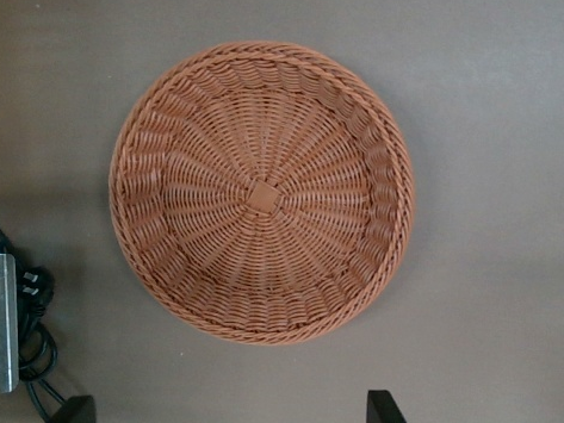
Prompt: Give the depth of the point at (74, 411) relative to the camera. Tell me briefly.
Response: In camera coordinates, the point at (74, 411) has a depth of 5.0 inches.

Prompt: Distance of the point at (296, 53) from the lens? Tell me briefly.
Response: The camera sees the point at (296, 53) at a depth of 16.2 inches.

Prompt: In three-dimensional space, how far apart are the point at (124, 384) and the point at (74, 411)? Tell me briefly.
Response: The point at (74, 411) lies at a distance from the point at (124, 384) of about 18.8 inches.

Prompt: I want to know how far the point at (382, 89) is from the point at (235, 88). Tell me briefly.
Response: The Euclidean distance from the point at (382, 89) to the point at (235, 88) measures 5.7 inches.

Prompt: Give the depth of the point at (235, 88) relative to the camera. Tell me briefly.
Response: From the lens, the point at (235, 88) is about 18.2 inches away.

